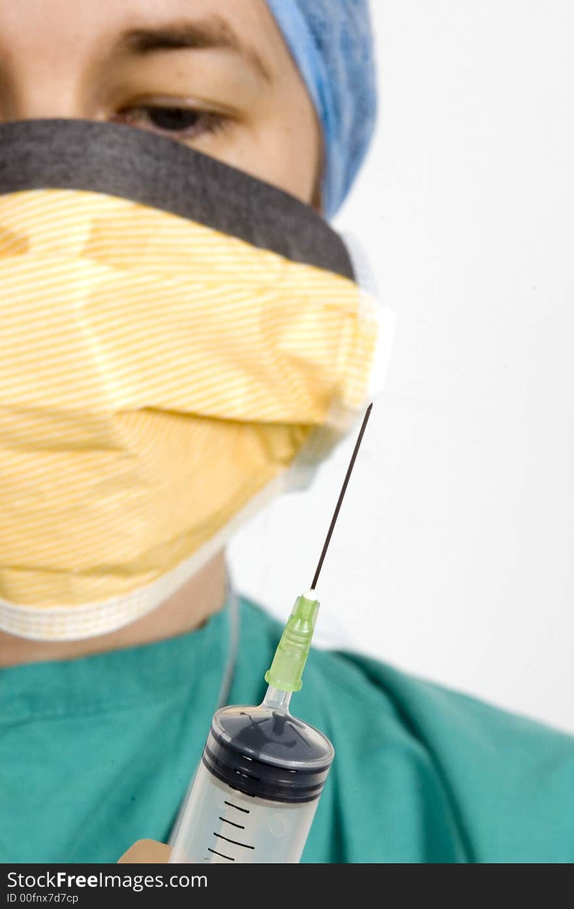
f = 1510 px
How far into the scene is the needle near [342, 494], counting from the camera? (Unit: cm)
30.0 centimeters

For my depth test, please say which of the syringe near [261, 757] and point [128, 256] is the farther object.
Point [128, 256]

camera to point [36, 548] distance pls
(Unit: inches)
15.6 inches

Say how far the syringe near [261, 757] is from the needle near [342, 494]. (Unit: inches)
2.2 inches

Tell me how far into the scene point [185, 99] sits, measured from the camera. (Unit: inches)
16.6 inches

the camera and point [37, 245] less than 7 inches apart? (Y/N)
N

